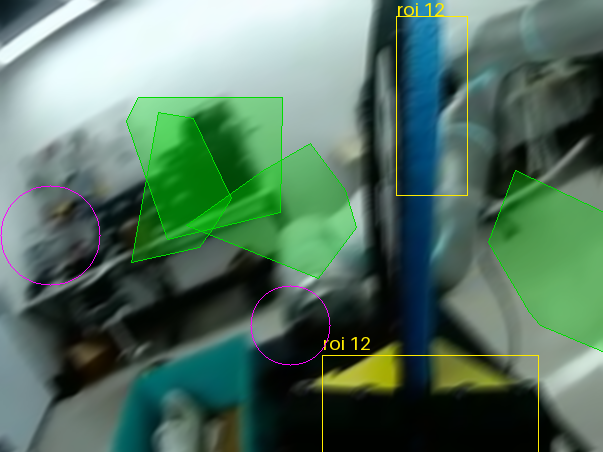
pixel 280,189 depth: 10.5 feet.
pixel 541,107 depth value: 8.8 feet.
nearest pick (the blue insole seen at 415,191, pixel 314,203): The blue insole seen at 415,191.
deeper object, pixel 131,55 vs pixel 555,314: Pixel 131,55.
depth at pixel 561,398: 4.0 feet.
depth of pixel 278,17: 9.2 feet.
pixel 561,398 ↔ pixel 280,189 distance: 7.9 feet.
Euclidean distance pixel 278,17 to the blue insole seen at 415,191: 10.2 feet.
